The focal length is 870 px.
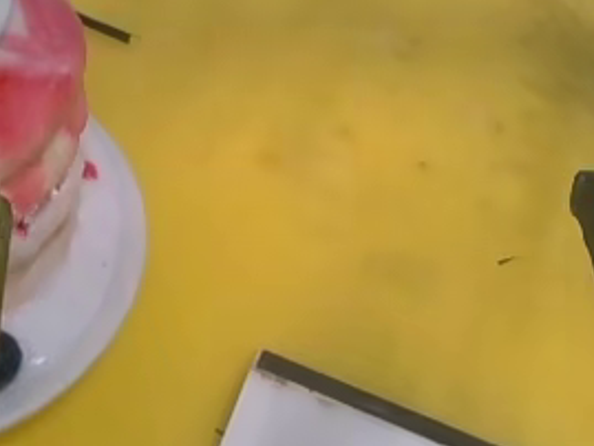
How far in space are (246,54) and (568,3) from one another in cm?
16.0

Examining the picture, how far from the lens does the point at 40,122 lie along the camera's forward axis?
16.1 cm

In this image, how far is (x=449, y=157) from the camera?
0.948ft

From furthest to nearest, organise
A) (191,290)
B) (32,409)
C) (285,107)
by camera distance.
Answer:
(285,107) > (191,290) > (32,409)

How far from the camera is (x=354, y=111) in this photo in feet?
0.96

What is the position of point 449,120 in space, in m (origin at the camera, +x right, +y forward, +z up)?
(0.051, 0.301, 0.036)

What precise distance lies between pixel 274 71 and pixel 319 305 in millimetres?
95

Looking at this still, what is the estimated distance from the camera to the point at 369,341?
0.23 meters

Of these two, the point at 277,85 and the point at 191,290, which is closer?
the point at 191,290

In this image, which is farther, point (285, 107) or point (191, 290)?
point (285, 107)

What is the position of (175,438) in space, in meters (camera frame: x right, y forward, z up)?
(-0.028, 0.200, -0.048)

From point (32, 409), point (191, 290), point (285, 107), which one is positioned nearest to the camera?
point (32, 409)

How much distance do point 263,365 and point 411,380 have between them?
39 millimetres

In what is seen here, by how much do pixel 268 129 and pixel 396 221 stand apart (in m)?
0.05

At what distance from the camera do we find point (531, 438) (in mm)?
226

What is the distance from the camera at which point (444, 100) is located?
30.9 centimetres

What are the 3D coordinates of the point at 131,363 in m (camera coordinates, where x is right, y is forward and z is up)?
(-0.040, 0.209, -0.033)

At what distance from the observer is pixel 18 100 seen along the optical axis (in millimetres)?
157

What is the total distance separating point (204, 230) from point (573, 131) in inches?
5.80

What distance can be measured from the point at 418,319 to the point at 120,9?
146 millimetres

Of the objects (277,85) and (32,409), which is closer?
(32,409)

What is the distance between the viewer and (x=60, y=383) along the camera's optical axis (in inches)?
7.21

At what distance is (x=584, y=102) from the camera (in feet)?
1.08
